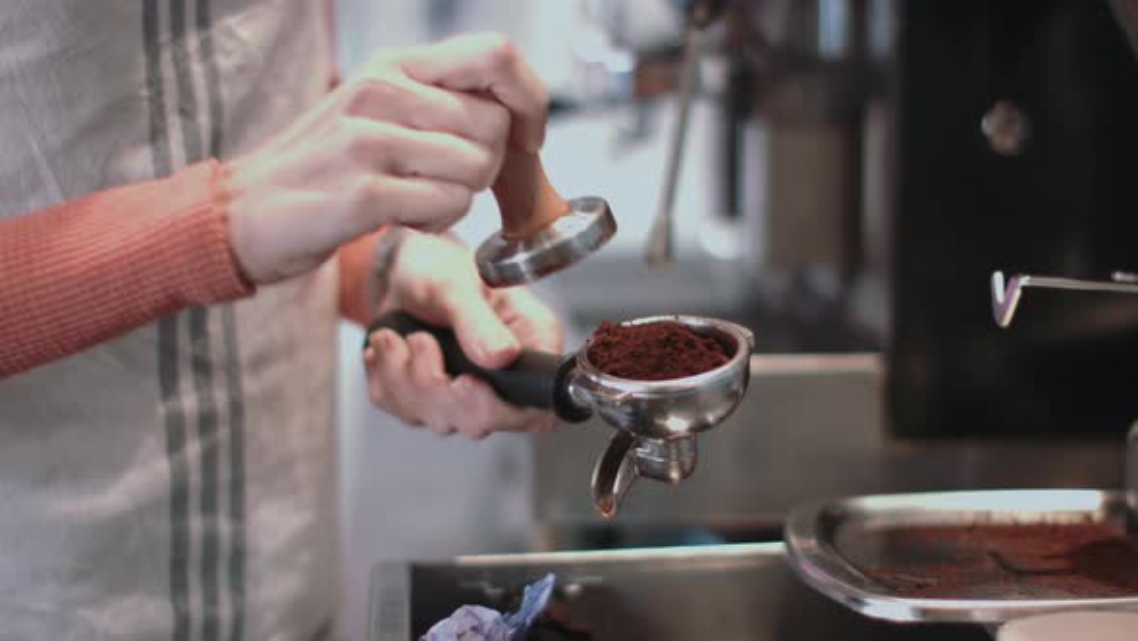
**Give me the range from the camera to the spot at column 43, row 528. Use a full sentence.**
The distance between the lens and the spot at column 43, row 528 is 87 centimetres.

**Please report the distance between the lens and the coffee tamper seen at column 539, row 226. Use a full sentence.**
From the lens, the coffee tamper seen at column 539, row 226 is about 77 centimetres away.

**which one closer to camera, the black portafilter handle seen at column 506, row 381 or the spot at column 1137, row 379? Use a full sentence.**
Between the black portafilter handle seen at column 506, row 381 and the spot at column 1137, row 379, the lens is nearest to the black portafilter handle seen at column 506, row 381.

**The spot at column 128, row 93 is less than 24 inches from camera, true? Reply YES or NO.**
NO

